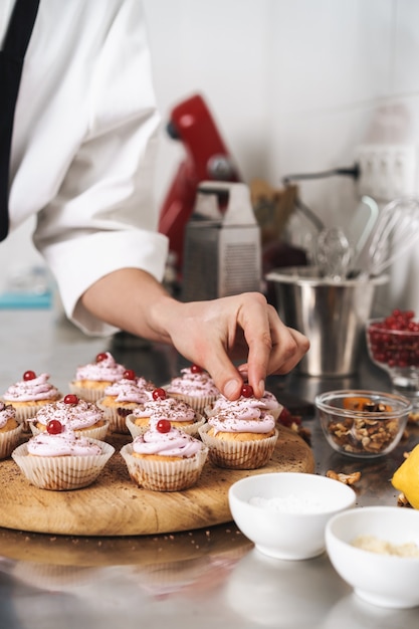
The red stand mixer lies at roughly 259 cm from the camera.
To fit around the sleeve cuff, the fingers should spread 14 cm.
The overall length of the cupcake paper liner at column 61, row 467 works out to 8 cm.
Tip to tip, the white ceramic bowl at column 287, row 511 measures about 11 cm.
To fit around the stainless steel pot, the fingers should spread 16 cm.
